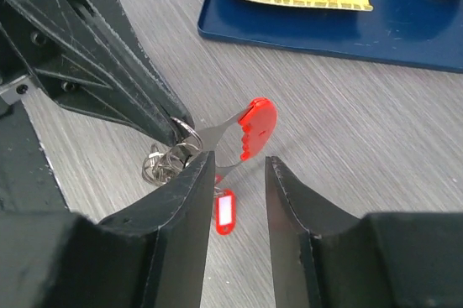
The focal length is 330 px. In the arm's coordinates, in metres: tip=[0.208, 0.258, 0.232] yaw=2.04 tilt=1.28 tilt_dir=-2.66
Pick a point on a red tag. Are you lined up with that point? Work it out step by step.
Red tag: pixel (223, 212)
Going straight down, the gripper lands at: (247, 220)
Gap right in the image ≈ -0.024 m
Gap up in the image ≈ 0.006 m
Image right, in the arm's axes = (cos(yaw), sin(yaw)) = (cos(2.04), sin(2.04)) = (-0.452, 0.892)
Image up, in the arm's axes = (-sin(yaw), cos(yaw)) = (-0.892, -0.452)
Move = gap right × image right + gap up × image up = -0.024 × (-0.452, 0.892) + 0.006 × (-0.892, -0.452) = (0.005, -0.024) m
Target = tip + move = (0.208, 0.258) + (0.005, -0.024) = (0.213, 0.234) m
Distance to move = √(0.005² + (-0.024)²) = 0.025 m
Lined up (within 0.02 m)? 0.025 ≥ 0.02, so no
